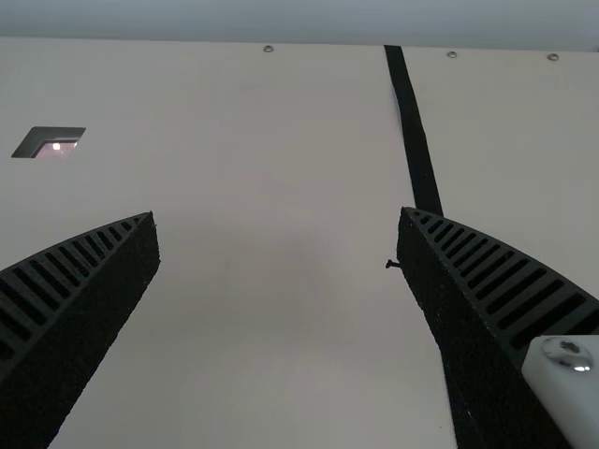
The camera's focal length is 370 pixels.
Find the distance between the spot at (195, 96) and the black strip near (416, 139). 26.7 cm
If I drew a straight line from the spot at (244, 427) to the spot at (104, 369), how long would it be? 11.0 cm
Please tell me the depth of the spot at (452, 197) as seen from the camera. 35.2 cm
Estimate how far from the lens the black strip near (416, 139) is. 40.0 cm
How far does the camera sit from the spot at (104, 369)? 25.9 cm
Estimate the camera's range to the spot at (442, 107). 43.7 cm
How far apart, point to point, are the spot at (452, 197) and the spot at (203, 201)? 23.8 cm
